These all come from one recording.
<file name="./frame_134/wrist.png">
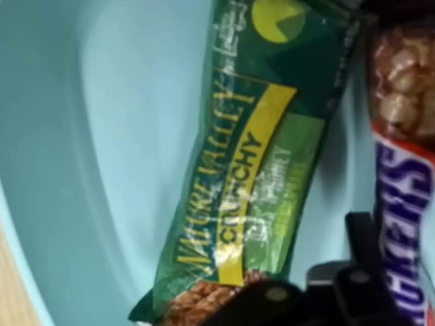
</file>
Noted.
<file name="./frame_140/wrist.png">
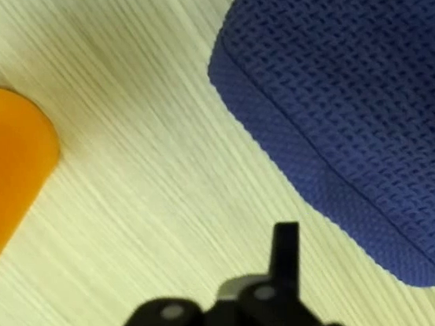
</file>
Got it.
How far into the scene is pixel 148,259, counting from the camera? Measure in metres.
0.349 metres
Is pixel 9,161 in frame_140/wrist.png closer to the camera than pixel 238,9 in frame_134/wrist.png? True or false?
false
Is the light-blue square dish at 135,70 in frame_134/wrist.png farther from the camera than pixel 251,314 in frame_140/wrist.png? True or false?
true
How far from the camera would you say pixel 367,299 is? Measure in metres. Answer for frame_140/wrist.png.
0.327 metres
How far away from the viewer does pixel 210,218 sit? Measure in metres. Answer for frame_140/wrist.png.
0.322 metres
